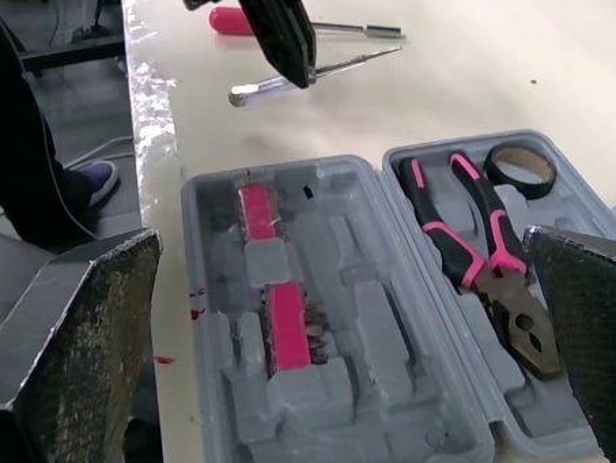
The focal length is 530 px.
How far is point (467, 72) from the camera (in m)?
0.43
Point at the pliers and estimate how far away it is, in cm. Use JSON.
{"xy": [497, 279], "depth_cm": 27.7}
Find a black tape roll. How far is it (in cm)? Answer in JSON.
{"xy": [514, 154], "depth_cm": 33.9}
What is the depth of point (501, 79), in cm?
42.7
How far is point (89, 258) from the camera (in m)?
0.07
